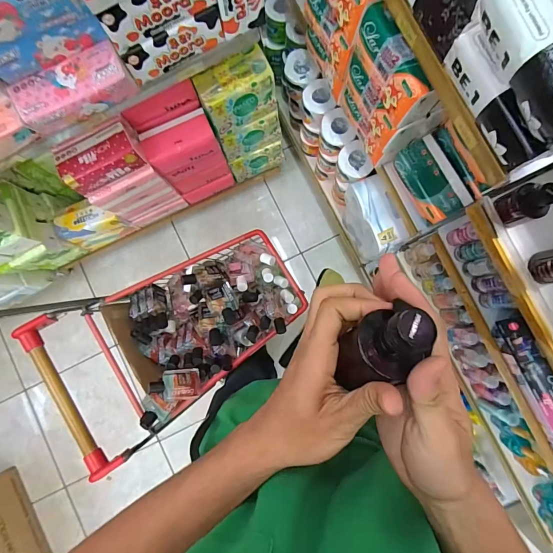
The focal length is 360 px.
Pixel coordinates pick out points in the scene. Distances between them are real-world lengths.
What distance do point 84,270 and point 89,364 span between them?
35.6 centimetres

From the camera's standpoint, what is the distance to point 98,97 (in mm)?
671

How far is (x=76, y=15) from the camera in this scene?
556 millimetres

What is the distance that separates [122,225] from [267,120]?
1.872 feet

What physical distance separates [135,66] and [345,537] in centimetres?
78.3

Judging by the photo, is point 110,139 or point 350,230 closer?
point 110,139

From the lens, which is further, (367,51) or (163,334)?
(163,334)

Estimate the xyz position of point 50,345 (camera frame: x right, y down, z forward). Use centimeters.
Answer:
(-85.3, 25.9, 136.8)

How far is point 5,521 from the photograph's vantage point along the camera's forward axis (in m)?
1.232

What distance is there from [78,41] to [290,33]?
623 millimetres

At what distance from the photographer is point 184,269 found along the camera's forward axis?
0.846 meters

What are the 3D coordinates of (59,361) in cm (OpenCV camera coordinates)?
(-84.3, 33.0, 141.1)

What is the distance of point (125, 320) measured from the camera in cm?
84.4

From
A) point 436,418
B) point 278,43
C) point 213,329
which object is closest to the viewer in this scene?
point 436,418

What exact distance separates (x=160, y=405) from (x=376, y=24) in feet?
2.658

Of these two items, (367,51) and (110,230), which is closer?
(367,51)

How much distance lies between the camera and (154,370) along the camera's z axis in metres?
0.815

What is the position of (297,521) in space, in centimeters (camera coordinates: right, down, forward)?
(1.5, 17.3, 25.6)

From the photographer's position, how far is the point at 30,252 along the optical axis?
1023 millimetres

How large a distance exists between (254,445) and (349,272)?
3.629 ft

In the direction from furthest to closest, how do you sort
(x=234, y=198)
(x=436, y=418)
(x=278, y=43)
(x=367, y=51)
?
1. (x=234, y=198)
2. (x=278, y=43)
3. (x=367, y=51)
4. (x=436, y=418)

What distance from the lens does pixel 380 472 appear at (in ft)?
1.098

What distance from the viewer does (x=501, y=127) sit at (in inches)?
17.97
